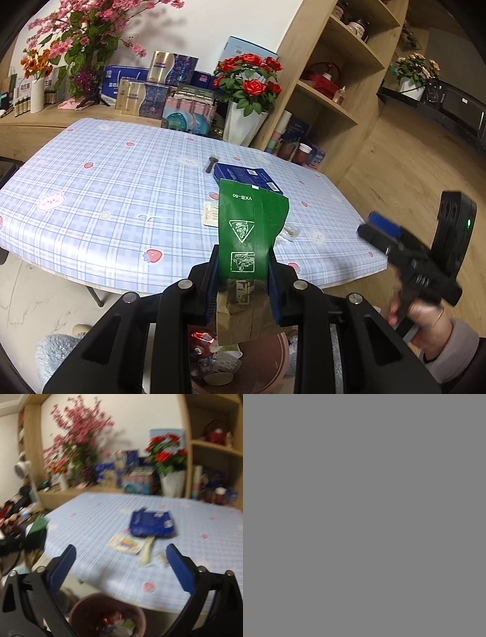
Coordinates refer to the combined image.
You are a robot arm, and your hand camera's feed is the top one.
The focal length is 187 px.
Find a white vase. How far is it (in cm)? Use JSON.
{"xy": [246, 121], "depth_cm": 70.8}
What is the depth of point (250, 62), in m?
0.52
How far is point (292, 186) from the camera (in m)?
0.64
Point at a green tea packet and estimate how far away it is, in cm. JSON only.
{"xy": [250, 230], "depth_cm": 11.2}
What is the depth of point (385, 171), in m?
0.71
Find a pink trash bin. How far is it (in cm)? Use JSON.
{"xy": [264, 357], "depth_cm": 37.6}
